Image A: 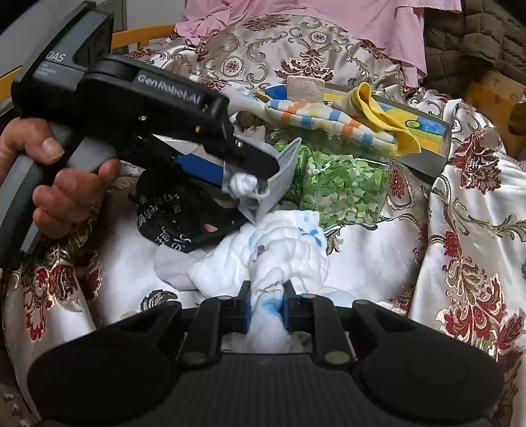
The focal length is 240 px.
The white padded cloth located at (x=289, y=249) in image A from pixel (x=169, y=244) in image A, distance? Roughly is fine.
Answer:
4 in
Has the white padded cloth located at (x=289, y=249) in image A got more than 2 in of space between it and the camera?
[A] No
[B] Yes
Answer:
[B]
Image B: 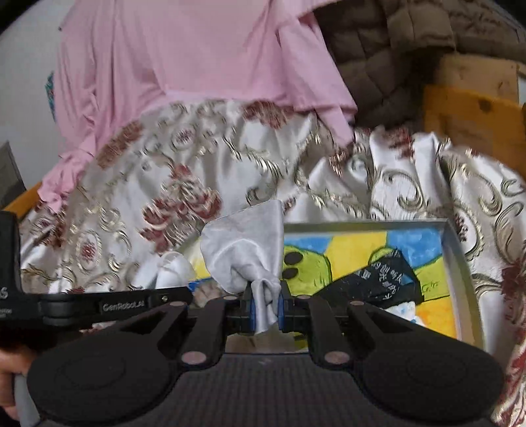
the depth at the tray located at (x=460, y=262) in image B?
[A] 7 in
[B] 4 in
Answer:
[A]
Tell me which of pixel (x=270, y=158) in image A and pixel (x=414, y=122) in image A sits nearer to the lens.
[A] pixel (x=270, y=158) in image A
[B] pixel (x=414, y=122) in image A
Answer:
[A]
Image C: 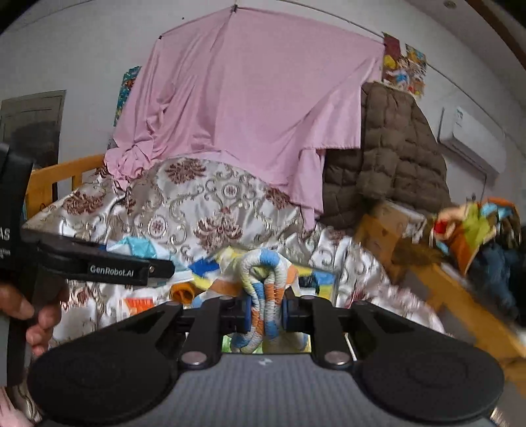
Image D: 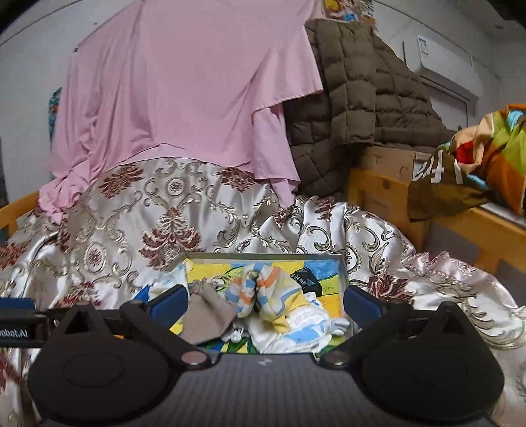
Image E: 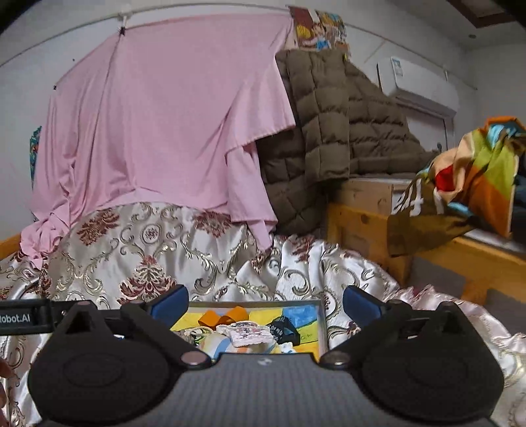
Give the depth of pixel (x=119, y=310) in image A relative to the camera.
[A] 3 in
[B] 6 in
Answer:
[B]
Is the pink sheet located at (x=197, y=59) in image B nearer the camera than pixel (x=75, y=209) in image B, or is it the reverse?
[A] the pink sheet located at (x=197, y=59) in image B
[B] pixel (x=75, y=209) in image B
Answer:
[B]
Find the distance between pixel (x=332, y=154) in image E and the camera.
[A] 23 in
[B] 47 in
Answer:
[A]
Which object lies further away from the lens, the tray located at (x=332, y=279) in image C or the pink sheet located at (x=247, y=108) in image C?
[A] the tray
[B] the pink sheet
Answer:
[B]
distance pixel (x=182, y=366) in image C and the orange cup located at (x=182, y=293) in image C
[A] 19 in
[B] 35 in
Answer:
[A]
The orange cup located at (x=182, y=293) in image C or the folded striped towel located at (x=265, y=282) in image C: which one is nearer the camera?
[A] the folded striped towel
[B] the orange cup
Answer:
[A]
